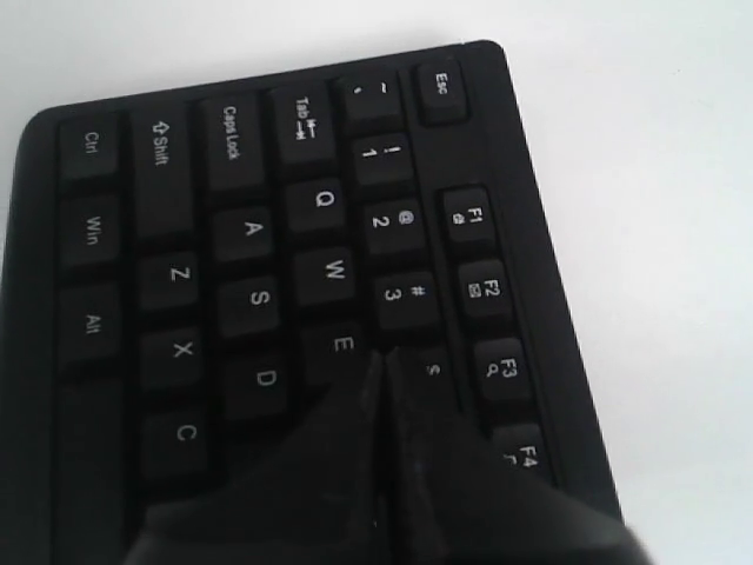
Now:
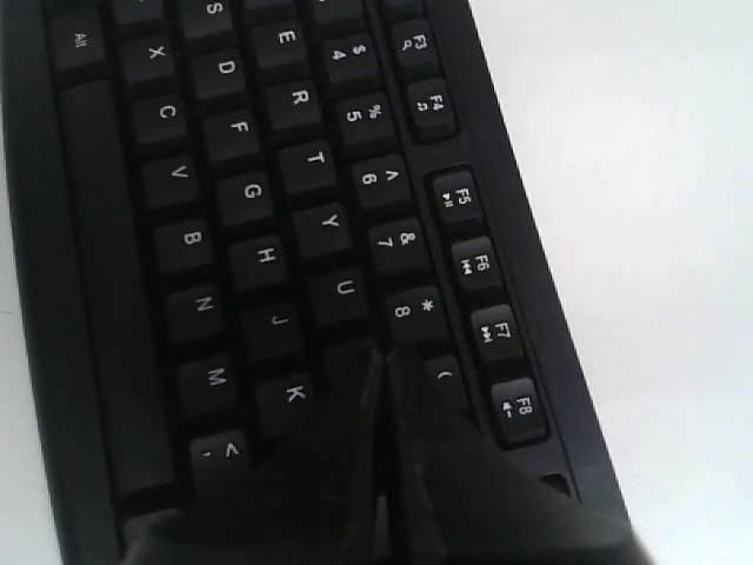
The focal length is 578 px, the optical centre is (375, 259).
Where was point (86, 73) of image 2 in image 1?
[95, 366]
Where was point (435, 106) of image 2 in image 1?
[526, 462]
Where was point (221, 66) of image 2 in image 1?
[260, 376]
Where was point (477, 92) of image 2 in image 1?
[578, 440]
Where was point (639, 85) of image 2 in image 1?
out of view
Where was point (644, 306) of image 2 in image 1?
out of view
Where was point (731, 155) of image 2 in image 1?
out of view
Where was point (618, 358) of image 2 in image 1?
out of view
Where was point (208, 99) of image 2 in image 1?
[239, 421]
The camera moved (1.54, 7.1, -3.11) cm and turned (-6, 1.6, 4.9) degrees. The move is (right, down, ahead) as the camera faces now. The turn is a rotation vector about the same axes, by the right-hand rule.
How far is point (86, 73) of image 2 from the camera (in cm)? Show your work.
Same point in image 1: (95, 366)
Lens distortion: small
With the camera's turn undone = (95, 366) rotated by (6, -1.6, -4.9) degrees = (87, 329)
Parallax in y = 329 - 73 = 256 px
Pixels from centre = 329 - 259 = 70 px
Depth = (focal length * move down - pixels from centre * move ahead) / parallax = (578 * 7.1 - 70 * (-3.11)) / 256 = (4103.8 - (-217.7)) / 256 = 4321.5 / 256 = 16.9 cm
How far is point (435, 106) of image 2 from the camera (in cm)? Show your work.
Same point in image 1: (526, 462)
Lens distortion: small
With the camera's turn undone = (526, 462) rotated by (6, -1.6, -4.9) degrees = (518, 383)
Parallax in y = 383 - 106 = 277 px
Pixels from centre = 383 - 259 = 124 px
Depth = (focal length * move down - pixels from centre * move ahead) / parallax = (578 * 7.1 - 124 * (-3.11)) / 277 = (4103.8 - (-385.64)) / 277 = 4489.44 / 277 = 16.2 cm
